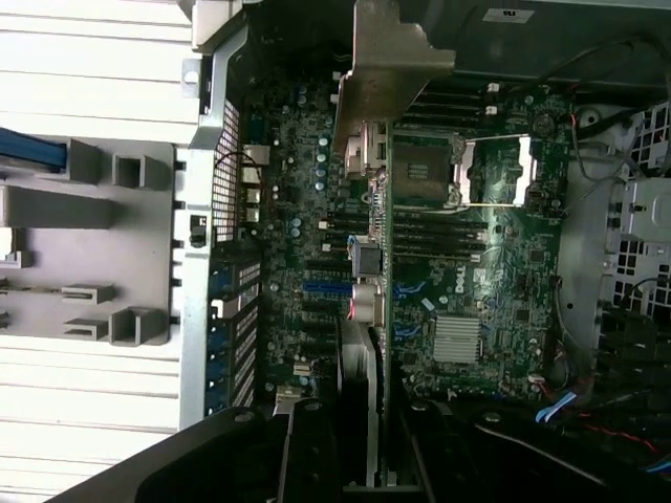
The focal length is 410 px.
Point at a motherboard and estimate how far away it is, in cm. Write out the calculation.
Position in the image: (469, 196)
Edge pixels: (252, 236), (558, 245)
Apparent span = sqrt((558 - 252)**2 + (245 - 236)**2) = 306 px
True span ~ 29.8 cm
Depth = focal length * true span / apparent span = 410 * 29.8 / 306 = 39.9 cm
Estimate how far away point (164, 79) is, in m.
0.41
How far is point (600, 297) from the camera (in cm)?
41.5
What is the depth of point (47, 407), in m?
0.44
